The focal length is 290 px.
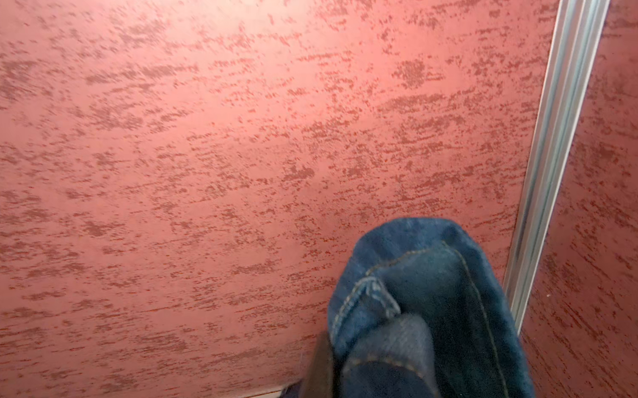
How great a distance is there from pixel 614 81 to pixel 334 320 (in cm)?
44.0

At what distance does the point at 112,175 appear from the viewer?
0.372 meters

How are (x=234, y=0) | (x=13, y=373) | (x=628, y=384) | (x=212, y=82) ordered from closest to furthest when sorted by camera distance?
(x=234, y=0), (x=212, y=82), (x=628, y=384), (x=13, y=373)

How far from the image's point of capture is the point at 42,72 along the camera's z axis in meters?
0.311

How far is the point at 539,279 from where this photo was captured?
0.488 metres

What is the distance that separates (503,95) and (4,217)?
2.210ft

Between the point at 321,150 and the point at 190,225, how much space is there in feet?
0.696

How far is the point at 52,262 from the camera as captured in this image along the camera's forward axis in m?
0.430

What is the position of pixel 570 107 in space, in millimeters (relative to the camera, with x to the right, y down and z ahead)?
(340, -116, 362)

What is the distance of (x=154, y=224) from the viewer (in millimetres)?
412

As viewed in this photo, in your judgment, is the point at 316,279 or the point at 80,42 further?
the point at 316,279

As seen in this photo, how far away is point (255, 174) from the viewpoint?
38.9cm

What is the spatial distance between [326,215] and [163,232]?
0.232 m

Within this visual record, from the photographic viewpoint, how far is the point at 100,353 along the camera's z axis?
0.532 metres

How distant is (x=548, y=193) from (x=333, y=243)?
34.0 cm

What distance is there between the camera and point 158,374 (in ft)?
1.888

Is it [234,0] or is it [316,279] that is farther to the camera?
[316,279]

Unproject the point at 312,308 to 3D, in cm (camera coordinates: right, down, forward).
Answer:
(-1.0, 18.2, 52.5)

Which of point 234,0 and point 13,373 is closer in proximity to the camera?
point 234,0

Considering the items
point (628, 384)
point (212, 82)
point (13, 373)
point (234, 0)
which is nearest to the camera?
point (234, 0)

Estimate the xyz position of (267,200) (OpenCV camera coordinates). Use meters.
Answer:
(-0.071, 0.000, 0.409)

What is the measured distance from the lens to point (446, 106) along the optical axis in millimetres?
372

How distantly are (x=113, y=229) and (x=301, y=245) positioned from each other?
0.259 meters
